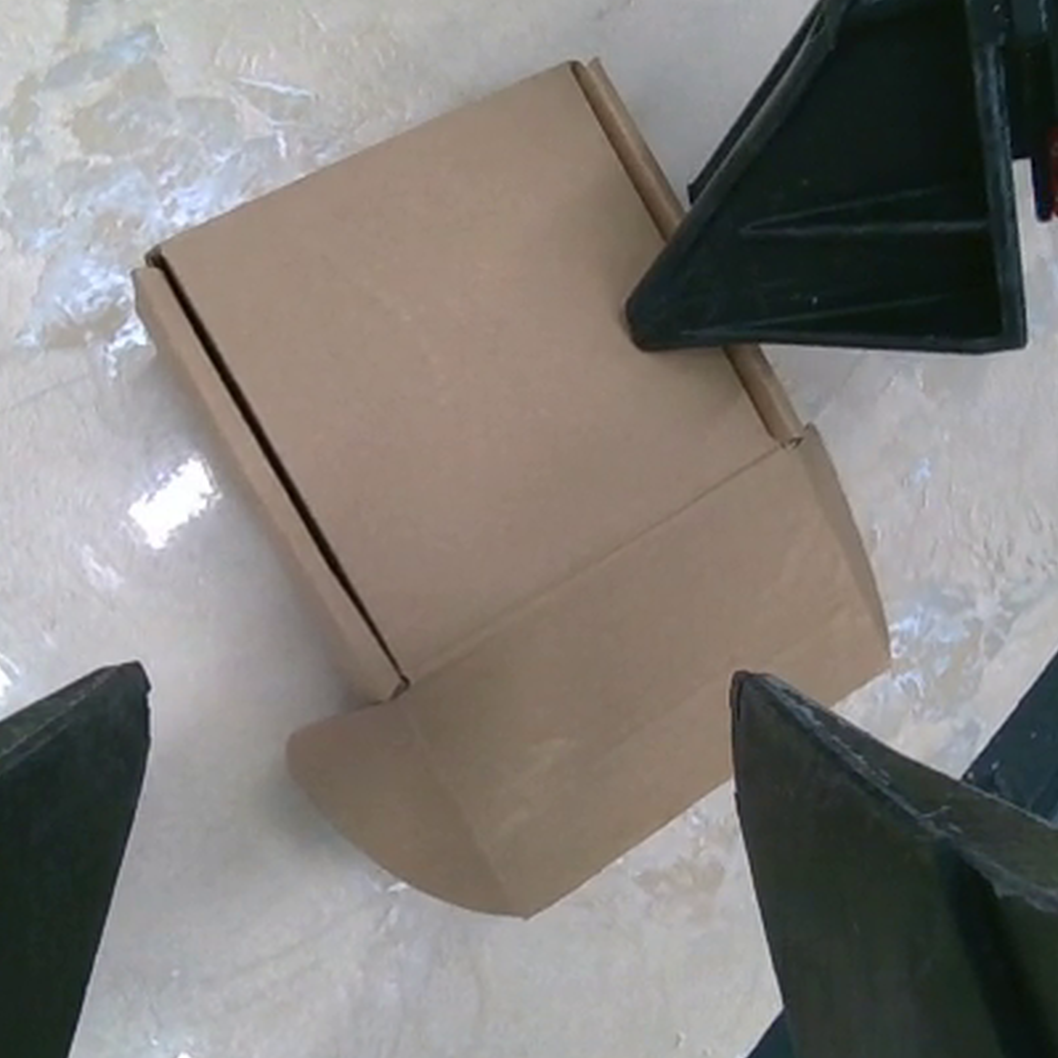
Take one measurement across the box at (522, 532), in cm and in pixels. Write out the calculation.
Real span: about 15.9 cm
Endpoints: (354, 156), (656, 829)
Span in pixels = sqrt((656 - 354)^2 + (829 - 156)^2) = 738 px
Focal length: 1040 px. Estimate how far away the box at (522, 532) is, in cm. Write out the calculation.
Depth = focal length * real span / span in pixels = 1040 * 15.9 / 738 = 22.4 cm
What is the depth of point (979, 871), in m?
0.08
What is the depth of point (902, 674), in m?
0.30
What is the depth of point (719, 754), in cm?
23.1
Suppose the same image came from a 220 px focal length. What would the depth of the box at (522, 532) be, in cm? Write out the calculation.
Depth = focal length * real span / span in pixels = 220 * 15.9 / 738 = 4.7 cm
